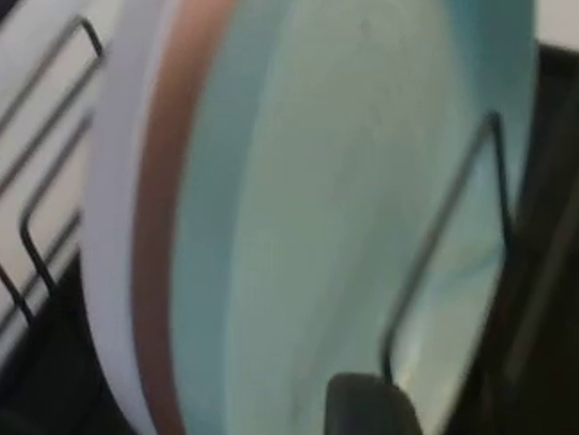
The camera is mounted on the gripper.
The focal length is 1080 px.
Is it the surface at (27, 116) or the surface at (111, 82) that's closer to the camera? surface at (111, 82)
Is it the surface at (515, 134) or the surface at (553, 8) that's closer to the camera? surface at (515, 134)
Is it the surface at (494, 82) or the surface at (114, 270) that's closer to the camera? surface at (114, 270)
